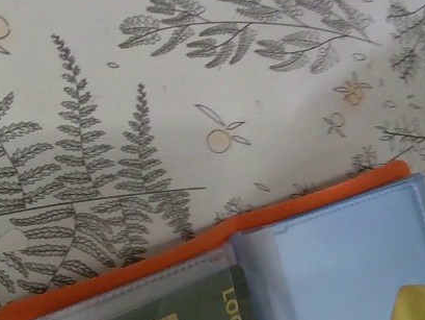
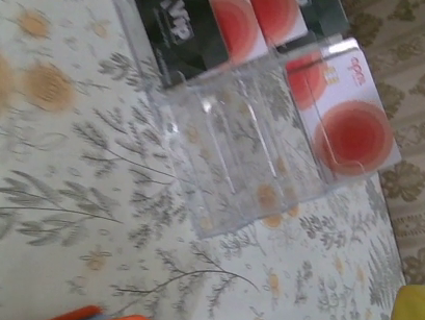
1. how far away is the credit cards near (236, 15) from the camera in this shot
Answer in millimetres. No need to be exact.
281 mm
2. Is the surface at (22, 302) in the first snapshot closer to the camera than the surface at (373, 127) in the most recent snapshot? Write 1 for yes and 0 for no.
1
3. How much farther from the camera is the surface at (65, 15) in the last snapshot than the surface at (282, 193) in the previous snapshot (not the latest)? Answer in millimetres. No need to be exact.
101 mm
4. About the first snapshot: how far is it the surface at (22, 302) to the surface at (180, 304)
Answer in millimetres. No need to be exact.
40 mm
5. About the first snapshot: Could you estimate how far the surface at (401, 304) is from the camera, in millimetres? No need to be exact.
94 mm
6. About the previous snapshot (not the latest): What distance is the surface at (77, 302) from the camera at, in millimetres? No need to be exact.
102 mm
